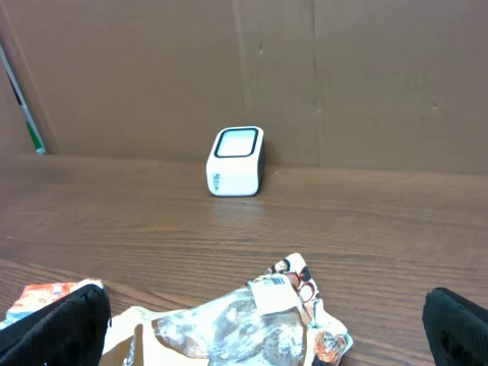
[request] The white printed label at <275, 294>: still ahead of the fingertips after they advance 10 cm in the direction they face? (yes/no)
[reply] yes
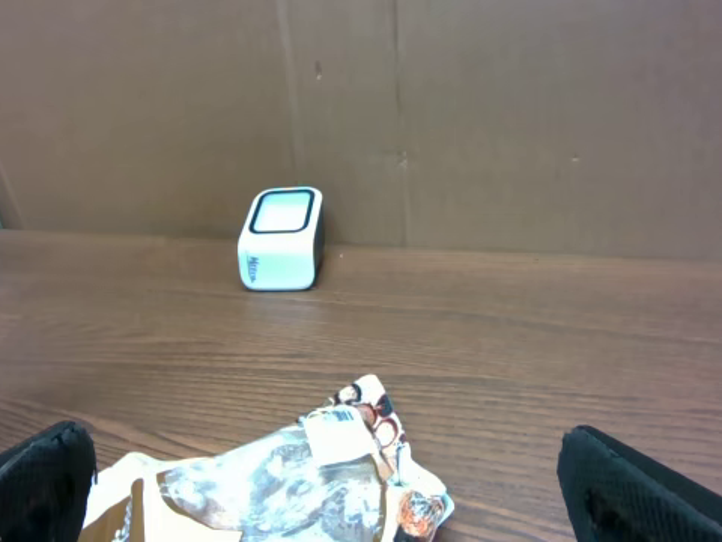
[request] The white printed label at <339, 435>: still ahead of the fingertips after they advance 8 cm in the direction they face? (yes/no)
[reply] yes
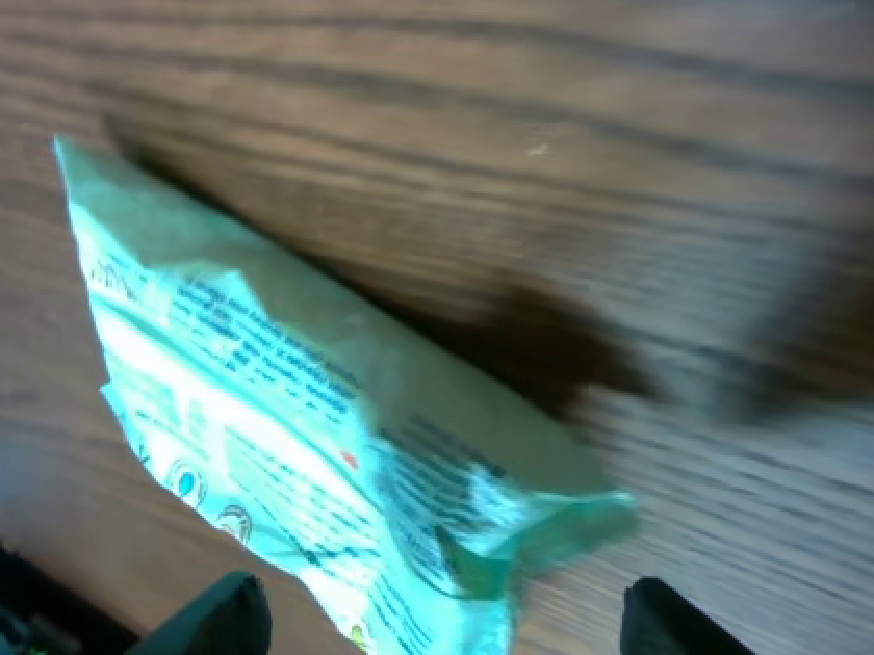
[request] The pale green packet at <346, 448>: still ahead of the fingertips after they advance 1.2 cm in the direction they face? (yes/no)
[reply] yes
